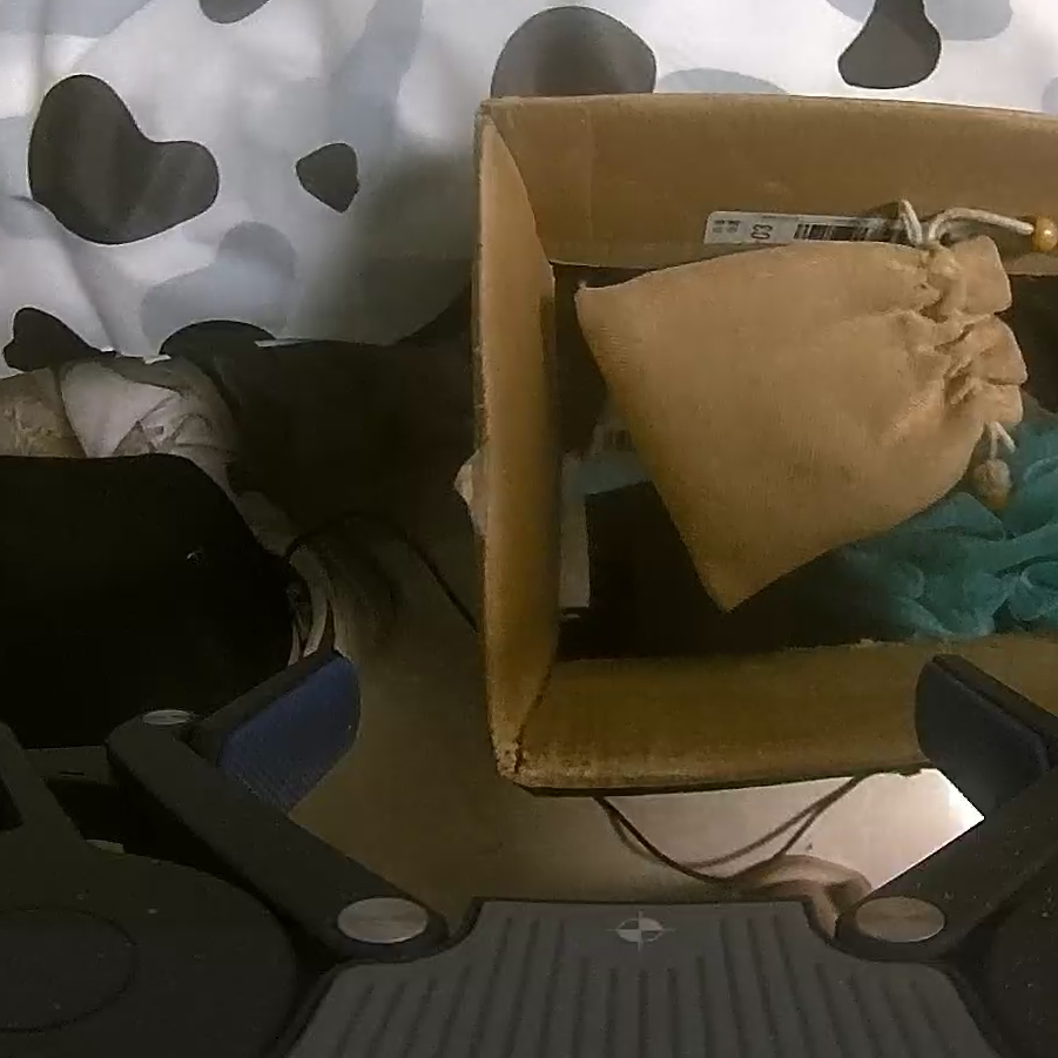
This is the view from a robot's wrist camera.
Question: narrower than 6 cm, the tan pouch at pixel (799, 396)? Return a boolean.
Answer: false

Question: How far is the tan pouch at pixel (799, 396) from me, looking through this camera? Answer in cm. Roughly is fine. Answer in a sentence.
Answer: From the lens, the tan pouch at pixel (799, 396) is about 24 cm away.

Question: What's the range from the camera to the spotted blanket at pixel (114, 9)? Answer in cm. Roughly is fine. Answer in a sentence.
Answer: The estimated depth of the spotted blanket at pixel (114, 9) from the camera is 22 cm.

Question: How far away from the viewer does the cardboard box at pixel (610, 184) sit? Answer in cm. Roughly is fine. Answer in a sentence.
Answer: Relative to the camera, the cardboard box at pixel (610, 184) sits at a depth of 24 cm.

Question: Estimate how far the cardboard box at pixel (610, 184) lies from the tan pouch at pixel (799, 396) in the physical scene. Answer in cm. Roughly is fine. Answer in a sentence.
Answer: As the crow flies, the tan pouch at pixel (799, 396) to the cardboard box at pixel (610, 184) is 8 cm.

